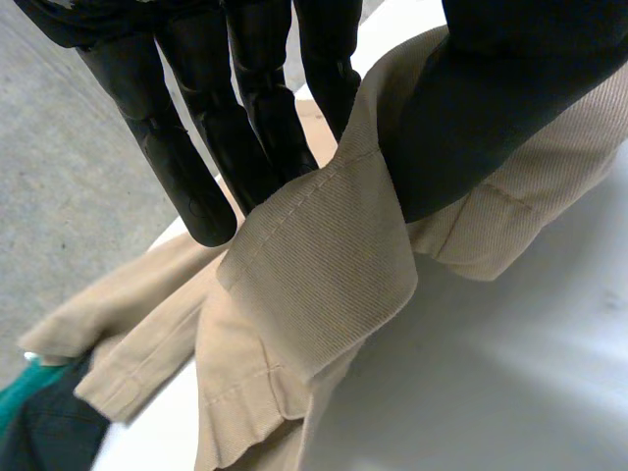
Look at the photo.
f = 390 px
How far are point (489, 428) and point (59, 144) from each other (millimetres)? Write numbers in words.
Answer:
Six hundred seventy-seven millimetres
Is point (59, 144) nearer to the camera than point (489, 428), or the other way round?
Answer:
Point (489, 428)
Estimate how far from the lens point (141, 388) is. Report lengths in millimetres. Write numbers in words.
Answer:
Three hundred two millimetres
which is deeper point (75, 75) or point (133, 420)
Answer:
Point (75, 75)
